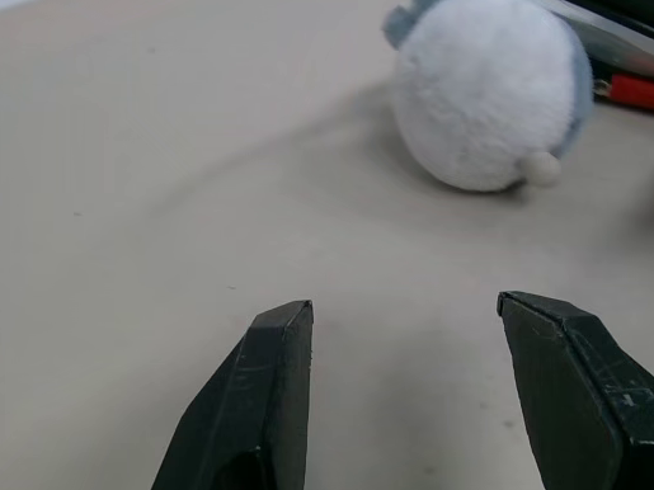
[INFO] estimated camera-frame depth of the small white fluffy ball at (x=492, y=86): 0.168 m
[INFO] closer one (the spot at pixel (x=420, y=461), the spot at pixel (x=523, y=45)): the spot at pixel (x=420, y=461)
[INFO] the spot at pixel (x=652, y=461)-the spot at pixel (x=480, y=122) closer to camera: the spot at pixel (x=652, y=461)
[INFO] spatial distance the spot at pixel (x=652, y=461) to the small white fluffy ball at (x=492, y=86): 0.137 m
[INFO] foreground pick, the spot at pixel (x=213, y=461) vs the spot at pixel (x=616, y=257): the spot at pixel (x=213, y=461)
